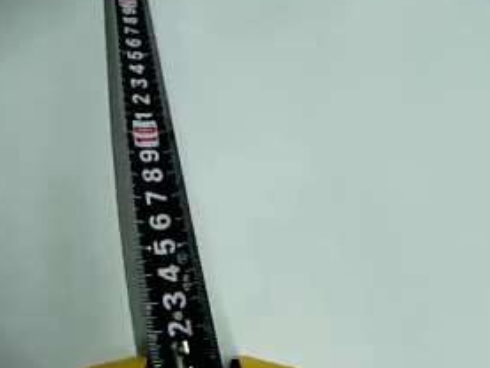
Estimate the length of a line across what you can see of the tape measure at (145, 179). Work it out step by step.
True size: about 2.6 cm
Endpoints: (119, 185), (181, 172)
Size in pixels = sqrt((181 - 119)^2 + (185 - 172)^2) = 63 px
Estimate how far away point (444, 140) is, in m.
0.18
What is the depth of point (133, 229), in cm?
13.9
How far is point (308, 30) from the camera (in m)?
0.21
